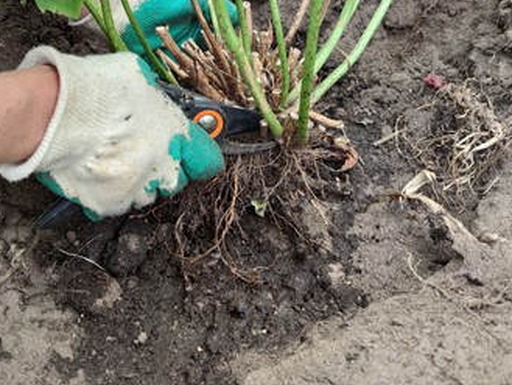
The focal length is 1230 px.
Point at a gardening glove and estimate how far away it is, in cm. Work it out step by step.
Location: (114, 136)
Edge pixels: (21, 67), (210, 176)
Apparent span = sqrt((210 - 21)^2 + (176 - 67)^2) = 218 px
True span: about 16.4 cm
Depth = focal length * true span / apparent span = 1230 * 16.4 / 218 = 92.5 cm
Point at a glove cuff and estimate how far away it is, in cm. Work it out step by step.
Location: (55, 119)
Edge pixels: (24, 178), (55, 50)
Apparent span = sqrt((55 - 24)^2 + (178 - 50)^2) = 132 px
True span: about 9.6 cm
Depth = focal length * true span / apparent span = 1230 * 9.6 / 132 = 89.5 cm
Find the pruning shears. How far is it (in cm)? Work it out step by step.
Location: (201, 116)
Edge pixels: (36, 222), (251, 109)
Apparent span = sqrt((251 - 36)^2 + (222 - 109)^2) = 243 px
True span: about 19.4 cm
Depth = focal length * true span / apparent span = 1230 * 19.4 / 243 = 98.2 cm
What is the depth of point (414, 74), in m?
1.103
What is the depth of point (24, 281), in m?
0.952
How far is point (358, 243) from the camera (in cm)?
98.1
